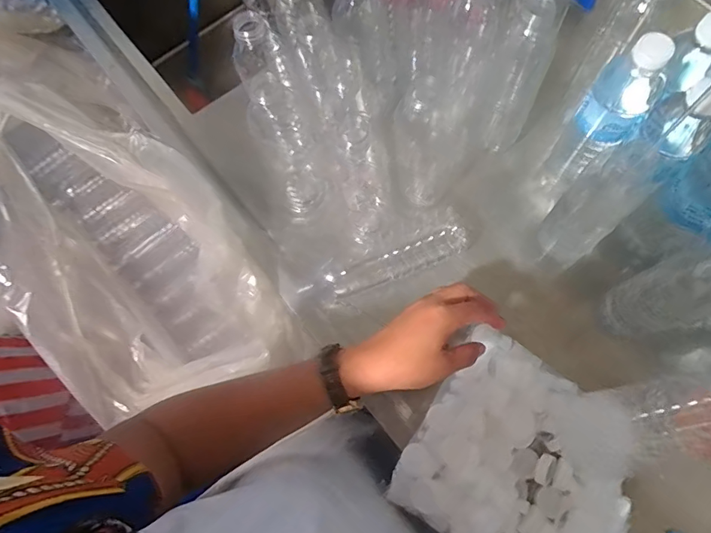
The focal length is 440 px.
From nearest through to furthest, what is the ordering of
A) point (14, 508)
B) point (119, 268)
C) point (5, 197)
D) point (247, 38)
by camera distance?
1. point (14, 508)
2. point (247, 38)
3. point (5, 197)
4. point (119, 268)

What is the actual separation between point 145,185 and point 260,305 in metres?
0.268

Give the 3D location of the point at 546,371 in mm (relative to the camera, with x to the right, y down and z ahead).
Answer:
(205, 113, 461)

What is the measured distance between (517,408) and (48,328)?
0.715 meters

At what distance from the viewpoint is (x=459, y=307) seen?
1.274ft

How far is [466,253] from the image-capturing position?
21.60 inches

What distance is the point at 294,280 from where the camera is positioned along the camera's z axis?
1.802ft

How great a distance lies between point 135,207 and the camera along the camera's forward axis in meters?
0.957

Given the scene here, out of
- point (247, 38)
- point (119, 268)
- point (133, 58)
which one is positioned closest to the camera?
point (247, 38)

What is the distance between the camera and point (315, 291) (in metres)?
0.540

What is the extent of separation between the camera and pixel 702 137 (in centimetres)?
39.2

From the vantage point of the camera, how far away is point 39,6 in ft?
3.756

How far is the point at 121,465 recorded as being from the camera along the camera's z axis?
293 mm

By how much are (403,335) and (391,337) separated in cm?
1.2

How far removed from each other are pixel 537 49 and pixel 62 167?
3.031ft

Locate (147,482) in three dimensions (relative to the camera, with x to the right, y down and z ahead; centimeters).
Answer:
(-14.0, 14.7, 31.0)

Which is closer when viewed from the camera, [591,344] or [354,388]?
[354,388]

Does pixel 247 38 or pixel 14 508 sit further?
pixel 247 38

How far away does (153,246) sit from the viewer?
92.4 centimetres

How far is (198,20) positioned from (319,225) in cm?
75.9

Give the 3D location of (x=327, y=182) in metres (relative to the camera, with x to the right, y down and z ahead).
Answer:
(-0.037, -0.113, 0.597)

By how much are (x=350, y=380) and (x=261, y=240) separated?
311mm

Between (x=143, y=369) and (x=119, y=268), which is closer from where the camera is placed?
(x=143, y=369)
